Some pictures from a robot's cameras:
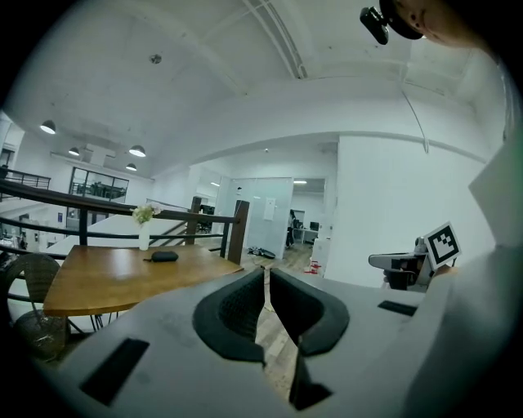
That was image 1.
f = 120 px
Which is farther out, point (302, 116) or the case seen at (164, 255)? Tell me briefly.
Point (302, 116), by depth.
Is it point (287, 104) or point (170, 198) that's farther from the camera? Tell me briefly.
Point (170, 198), I'd say.
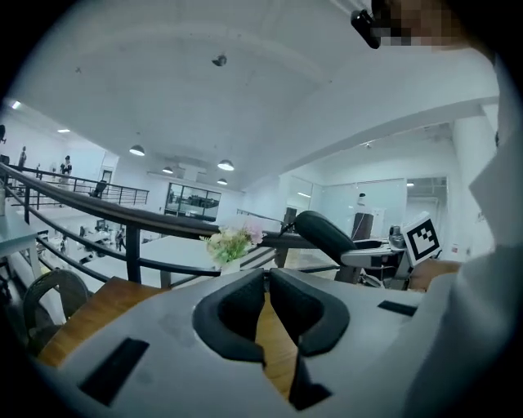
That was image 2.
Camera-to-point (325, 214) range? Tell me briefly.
Roughly 3.55 m from the viewpoint.
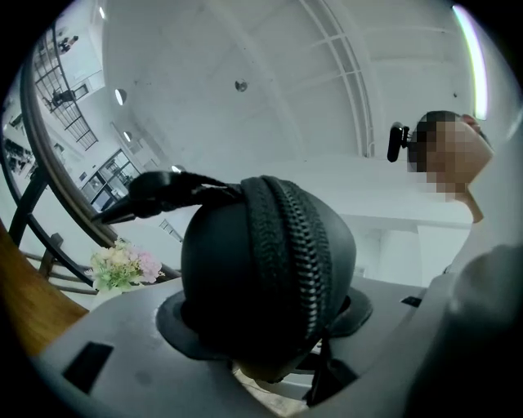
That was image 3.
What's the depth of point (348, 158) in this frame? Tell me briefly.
Roughly 1.76 m from the viewpoint.
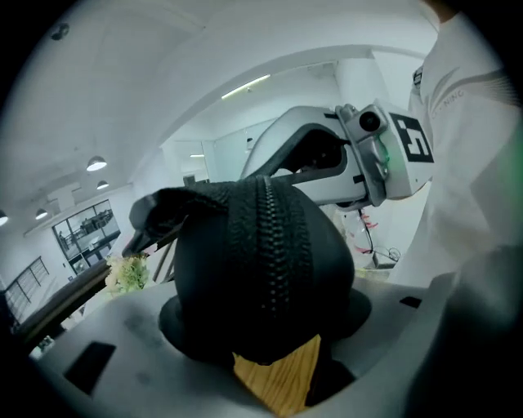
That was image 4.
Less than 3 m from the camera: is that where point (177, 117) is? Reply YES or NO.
YES.
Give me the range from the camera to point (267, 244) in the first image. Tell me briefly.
The depth is 3.48 m.
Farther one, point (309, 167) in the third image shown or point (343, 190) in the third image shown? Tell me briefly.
Point (309, 167) in the third image shown.
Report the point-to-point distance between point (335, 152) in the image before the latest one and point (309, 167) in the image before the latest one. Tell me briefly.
roughly 0.57 m
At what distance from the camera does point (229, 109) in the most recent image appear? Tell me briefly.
Close to 2.71 m.
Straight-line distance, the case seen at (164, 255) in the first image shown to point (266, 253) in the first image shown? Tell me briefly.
2.88 m or so.
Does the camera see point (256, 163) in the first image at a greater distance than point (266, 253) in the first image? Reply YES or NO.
YES.
